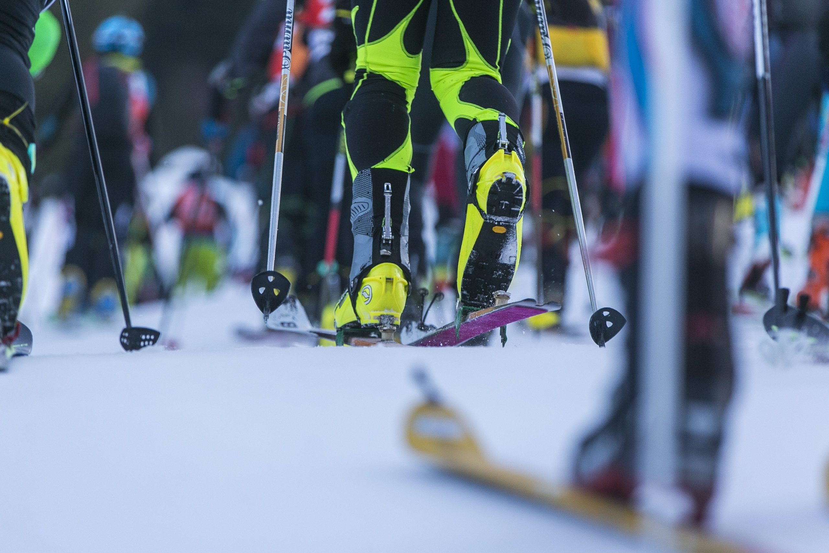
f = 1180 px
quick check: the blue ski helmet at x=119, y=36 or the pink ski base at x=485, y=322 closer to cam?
The pink ski base.
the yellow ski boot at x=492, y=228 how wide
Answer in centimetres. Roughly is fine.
11 centimetres.
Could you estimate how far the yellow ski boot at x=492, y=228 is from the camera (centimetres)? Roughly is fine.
242 centimetres.
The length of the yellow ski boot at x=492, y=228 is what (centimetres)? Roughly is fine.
39 centimetres.
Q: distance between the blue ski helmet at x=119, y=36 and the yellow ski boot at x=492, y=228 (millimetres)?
2988 millimetres.
